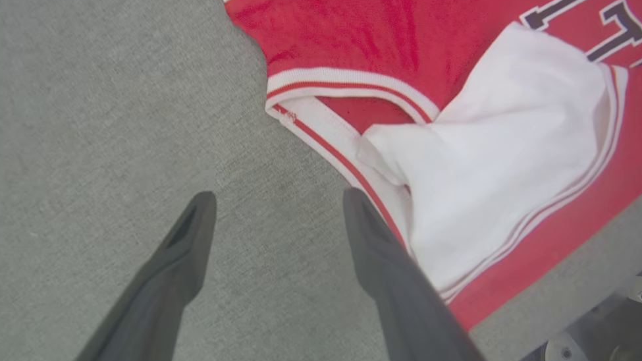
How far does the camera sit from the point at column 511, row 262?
Around 18.9 cm
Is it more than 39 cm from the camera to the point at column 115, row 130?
No
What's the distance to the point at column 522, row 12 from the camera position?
Around 18.5 cm
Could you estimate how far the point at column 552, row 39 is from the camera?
Around 17.0 cm
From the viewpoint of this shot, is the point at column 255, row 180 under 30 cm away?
Yes
